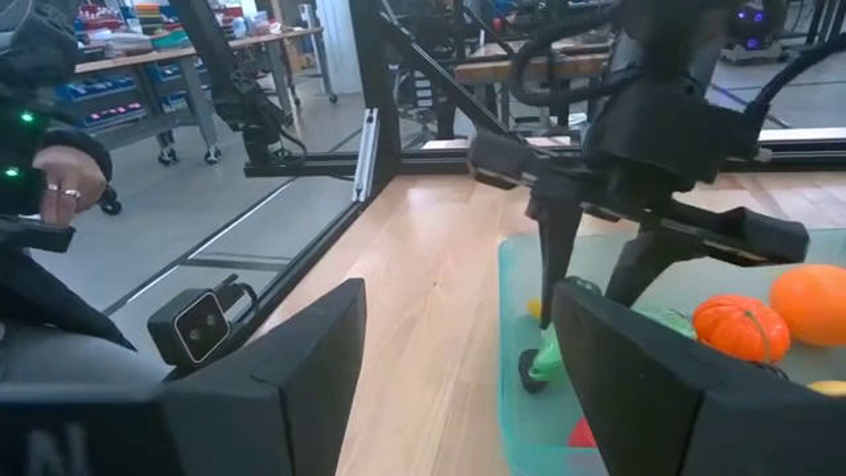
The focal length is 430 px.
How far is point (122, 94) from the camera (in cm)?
378.6
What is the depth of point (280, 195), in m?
3.183
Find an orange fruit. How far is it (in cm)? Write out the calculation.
Pixel: (809, 302)
Edge pixels: (807, 265), (807, 343)
Apparent size = 343 - 265 = 78 px
Real size ~ 5.1 cm
Distance from the camera = focal length * real size / apparent size = 430 * 5.1 / 78 = 28.1 cm
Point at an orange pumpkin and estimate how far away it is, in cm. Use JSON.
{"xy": [739, 328], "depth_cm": 26.8}
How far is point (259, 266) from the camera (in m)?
2.220
